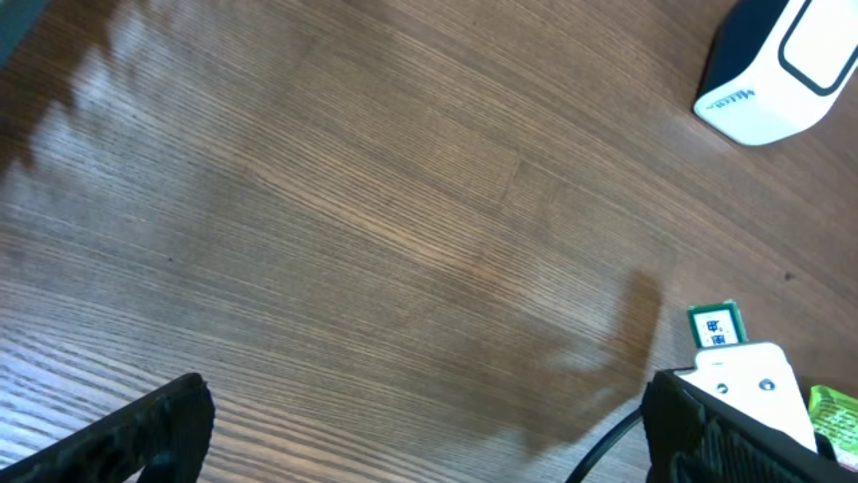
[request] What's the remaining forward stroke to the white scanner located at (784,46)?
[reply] 28.8 centimetres
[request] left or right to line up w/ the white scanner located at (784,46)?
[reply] Right
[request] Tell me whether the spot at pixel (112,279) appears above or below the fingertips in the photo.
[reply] Above
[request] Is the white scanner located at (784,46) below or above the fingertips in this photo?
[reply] Above
